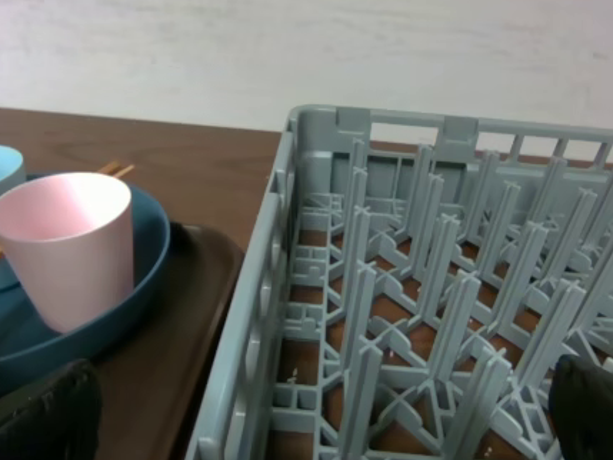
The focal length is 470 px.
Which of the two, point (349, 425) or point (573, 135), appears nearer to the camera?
point (349, 425)

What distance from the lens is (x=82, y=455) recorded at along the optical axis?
9.0 cm

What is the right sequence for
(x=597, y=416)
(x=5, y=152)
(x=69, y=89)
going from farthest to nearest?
(x=69, y=89), (x=5, y=152), (x=597, y=416)

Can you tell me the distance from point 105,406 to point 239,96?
0.424 metres

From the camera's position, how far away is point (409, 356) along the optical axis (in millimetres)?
284

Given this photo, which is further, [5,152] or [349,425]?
[5,152]

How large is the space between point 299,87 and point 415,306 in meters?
0.348

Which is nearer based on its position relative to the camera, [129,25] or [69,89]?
[129,25]

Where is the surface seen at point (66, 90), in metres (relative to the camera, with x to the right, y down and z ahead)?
(-0.312, -0.182, 0.605)

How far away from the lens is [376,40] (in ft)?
1.754

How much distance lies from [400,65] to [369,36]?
0.050 metres

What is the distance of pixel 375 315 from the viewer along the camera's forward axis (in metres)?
0.329

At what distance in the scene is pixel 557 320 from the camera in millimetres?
237

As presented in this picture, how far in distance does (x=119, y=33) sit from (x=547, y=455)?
59.3cm

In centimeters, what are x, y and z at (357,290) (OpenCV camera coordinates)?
(2.6, 3.1, 23.7)

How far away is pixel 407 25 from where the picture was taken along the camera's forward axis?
523mm

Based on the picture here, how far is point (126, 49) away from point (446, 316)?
510 millimetres

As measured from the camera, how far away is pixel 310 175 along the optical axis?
420mm

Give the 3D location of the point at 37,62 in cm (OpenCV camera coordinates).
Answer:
(-34.0, -21.3, 58.8)

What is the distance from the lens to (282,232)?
0.279 metres

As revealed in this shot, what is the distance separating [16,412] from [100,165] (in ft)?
1.573

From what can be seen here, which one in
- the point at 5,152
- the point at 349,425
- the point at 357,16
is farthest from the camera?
the point at 357,16

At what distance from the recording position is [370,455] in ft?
0.755
